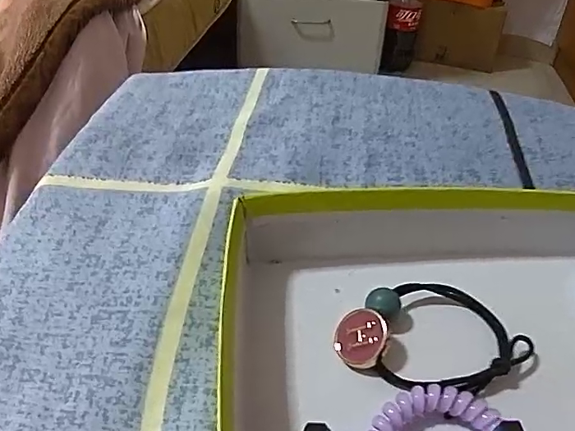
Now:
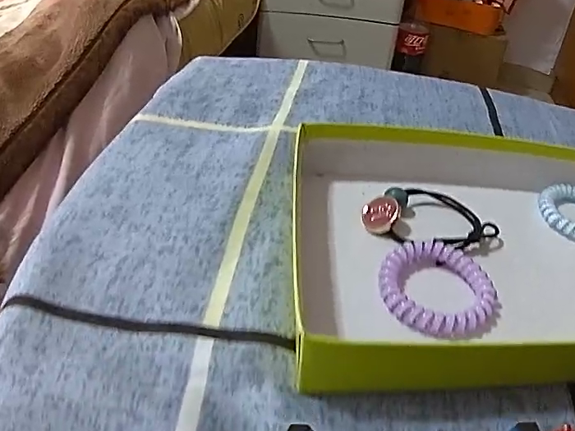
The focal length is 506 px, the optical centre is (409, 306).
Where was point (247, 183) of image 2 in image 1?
[173, 289]
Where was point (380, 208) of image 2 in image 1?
[360, 333]
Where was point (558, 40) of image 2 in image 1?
[560, 9]
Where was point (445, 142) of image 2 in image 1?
[452, 204]
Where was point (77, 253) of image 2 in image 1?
out of view
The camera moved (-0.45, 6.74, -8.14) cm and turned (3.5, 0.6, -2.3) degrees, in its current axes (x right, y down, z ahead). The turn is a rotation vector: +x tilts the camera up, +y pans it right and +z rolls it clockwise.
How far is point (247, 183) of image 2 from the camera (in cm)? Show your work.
In image 1: (173, 289)
Lens distortion: too large to triangulate
Estimated depth ~ 26.0 cm
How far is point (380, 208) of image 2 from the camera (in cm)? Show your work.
In image 1: (360, 333)
Lens distortion: small
Without the rotation = (360, 333) rotated by (-3.5, -0.6, 2.3) degrees = (353, 362)
Disparity in y = 362 - 208 = 154 px
Pixels from centre = 362 - 306 = 56 px
Depth = (focal length * move down - pixels from centre * move ahead) / disparity = (506 * 6.74 - 56 * (-8.14)) / 154 = (3410.44 - (-455.84)) / 154 = 3866.28 / 154 = 25.1 cm
